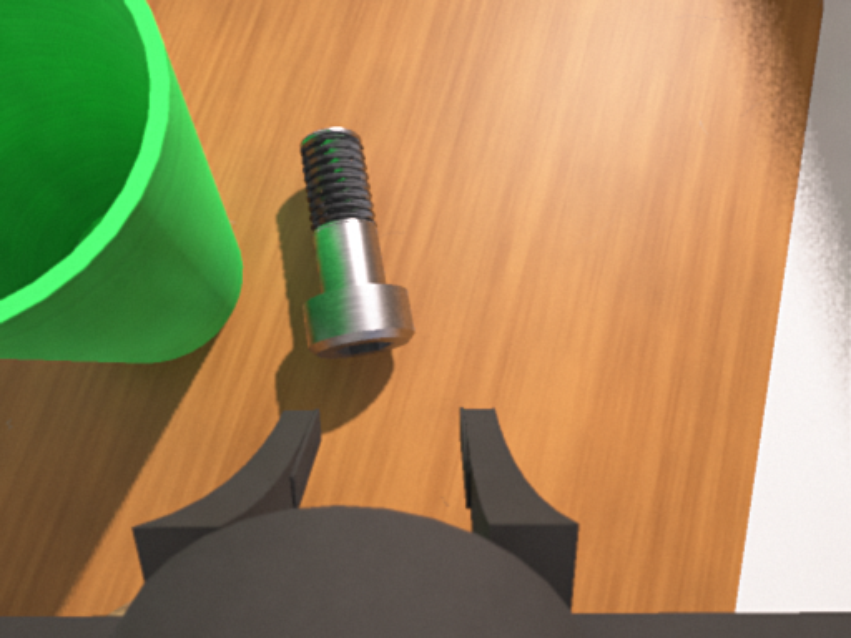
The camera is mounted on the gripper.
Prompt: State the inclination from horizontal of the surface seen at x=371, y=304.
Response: 16°

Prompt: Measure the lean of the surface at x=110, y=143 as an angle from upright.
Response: 7°

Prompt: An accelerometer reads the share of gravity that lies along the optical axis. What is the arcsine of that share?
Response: 77°

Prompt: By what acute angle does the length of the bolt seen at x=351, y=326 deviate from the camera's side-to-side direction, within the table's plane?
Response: 80°

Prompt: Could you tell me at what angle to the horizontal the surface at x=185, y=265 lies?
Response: 83°

